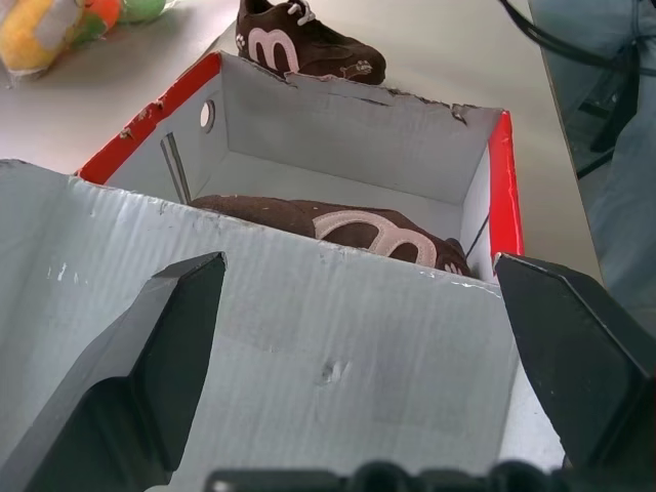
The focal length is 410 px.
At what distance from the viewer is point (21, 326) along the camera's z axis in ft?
0.512

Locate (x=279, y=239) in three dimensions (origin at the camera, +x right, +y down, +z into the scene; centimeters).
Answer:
(-1.8, -0.3, 14.9)

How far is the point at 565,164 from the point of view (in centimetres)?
33.3

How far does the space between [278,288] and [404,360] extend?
5.1cm

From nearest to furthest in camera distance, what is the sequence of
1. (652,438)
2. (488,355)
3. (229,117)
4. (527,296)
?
(652,438)
(527,296)
(488,355)
(229,117)

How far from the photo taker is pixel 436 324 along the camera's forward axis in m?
0.139

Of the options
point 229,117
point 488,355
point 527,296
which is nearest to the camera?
point 527,296

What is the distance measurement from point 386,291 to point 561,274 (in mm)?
69

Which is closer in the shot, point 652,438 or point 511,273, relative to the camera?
point 652,438

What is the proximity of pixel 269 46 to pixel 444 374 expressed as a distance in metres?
0.343

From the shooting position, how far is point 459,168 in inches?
10.45

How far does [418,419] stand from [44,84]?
16.38 inches

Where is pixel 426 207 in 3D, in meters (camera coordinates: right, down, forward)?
(0.069, -0.028, 0.283)

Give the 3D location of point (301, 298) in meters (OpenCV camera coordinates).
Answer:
(-0.009, 0.018, 0.144)

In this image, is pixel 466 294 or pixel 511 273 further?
pixel 466 294

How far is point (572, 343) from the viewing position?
0.073 m

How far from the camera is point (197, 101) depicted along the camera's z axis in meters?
0.253

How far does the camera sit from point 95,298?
0.509 ft

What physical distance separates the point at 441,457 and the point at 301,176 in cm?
21.3

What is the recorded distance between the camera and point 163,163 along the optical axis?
227mm

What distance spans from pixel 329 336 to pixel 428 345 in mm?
34

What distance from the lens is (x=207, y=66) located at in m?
0.256

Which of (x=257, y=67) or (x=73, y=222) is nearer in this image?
(x=73, y=222)
